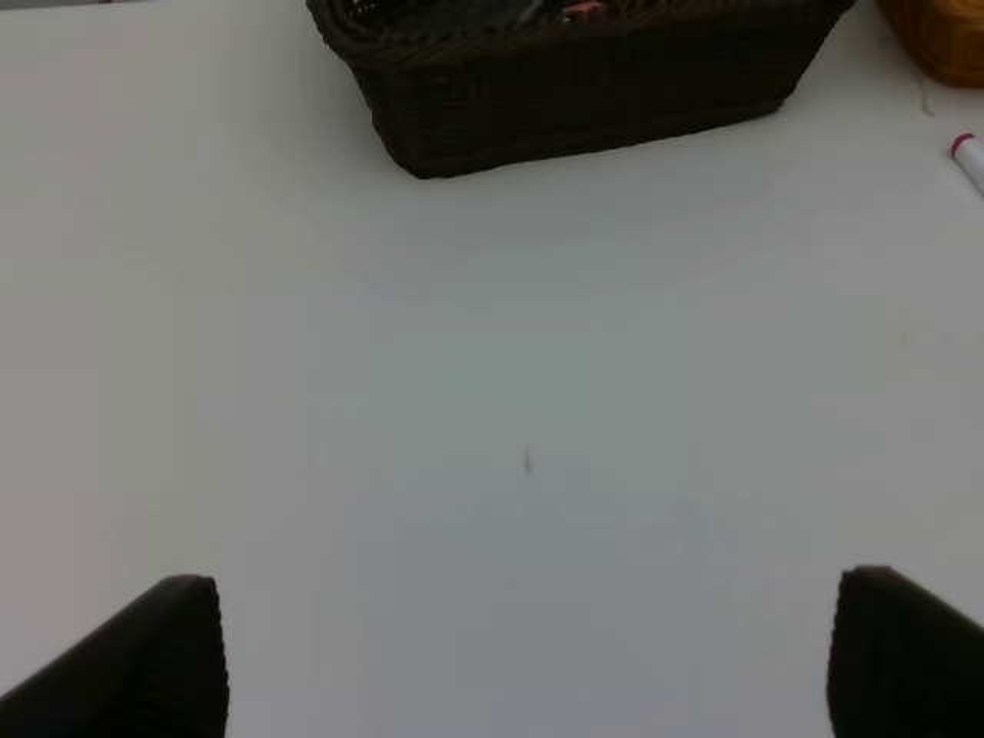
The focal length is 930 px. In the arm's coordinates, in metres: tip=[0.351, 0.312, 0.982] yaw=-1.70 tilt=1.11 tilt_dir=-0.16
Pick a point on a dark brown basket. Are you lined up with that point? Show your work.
Dark brown basket: at (585, 91)
Going straight down, the gripper lands: below the picture
Gap right in the picture ≈ 0.050 m
Gap up in the picture ≈ 0.365 m
Picture right, in the arm's axes = (cos(yaw), sin(yaw)) = (cos(-1.70), sin(-1.70)) = (-0.129, -0.992)
Picture up, in the arm's axes = (-sin(yaw), cos(yaw)) = (0.992, -0.129)
Move = gap right * picture right + gap up * picture up = 0.050 * (-0.129, -0.992) + 0.365 * (0.992, -0.129) = (0.356, -0.097) m
Goal = tip + move = (0.351, 0.312) + (0.356, -0.097) = (0.707, 0.215) m
Distance to move = sqrt(0.356^2 + (-0.097)^2) = 0.369 m
Lined up (within 0.02 m)? 0.369 >= 0.02, so no
